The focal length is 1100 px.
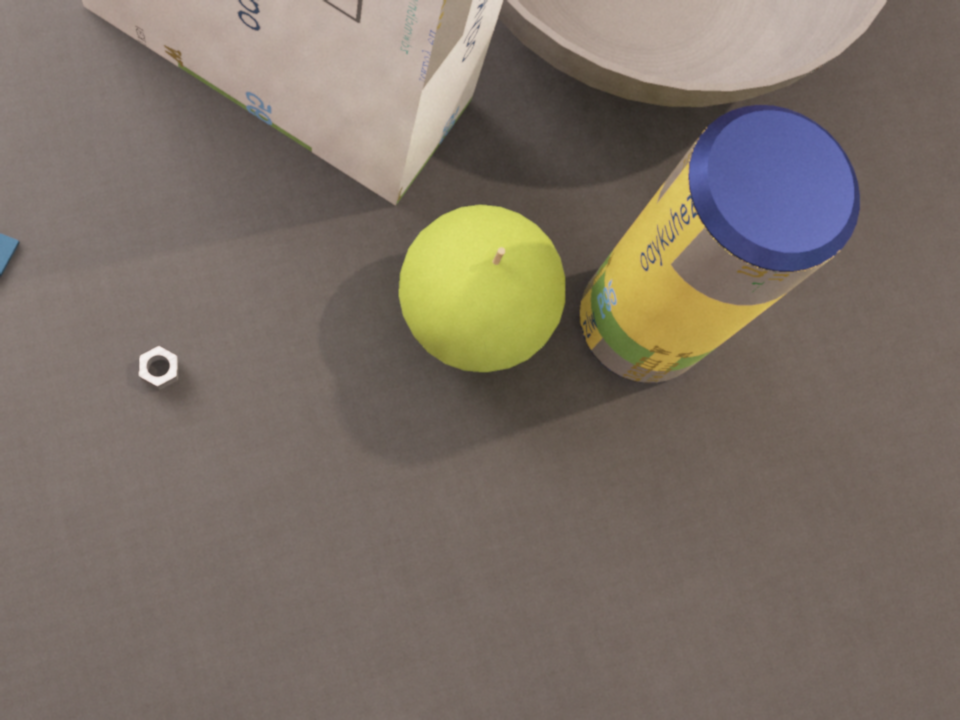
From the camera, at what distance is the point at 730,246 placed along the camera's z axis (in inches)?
12.37

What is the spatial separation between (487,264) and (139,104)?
163 mm

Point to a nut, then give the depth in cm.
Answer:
(153, 357), 40.5 cm

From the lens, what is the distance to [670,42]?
0.481 m

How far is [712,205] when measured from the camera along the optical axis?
1.030 feet

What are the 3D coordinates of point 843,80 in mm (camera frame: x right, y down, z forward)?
(163, -126, 496)

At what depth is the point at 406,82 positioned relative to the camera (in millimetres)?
357

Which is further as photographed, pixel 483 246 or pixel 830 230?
pixel 483 246

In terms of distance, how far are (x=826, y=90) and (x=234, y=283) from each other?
0.900 feet

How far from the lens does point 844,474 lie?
0.443 metres

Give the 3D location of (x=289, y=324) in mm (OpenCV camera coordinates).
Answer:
(-73, -14, 422)

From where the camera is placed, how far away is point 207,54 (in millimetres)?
419

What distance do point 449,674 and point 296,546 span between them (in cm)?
7.2

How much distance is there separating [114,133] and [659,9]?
23.8 cm

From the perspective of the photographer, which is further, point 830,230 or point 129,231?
point 129,231

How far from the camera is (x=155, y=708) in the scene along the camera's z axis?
1.235 ft

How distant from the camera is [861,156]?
486mm
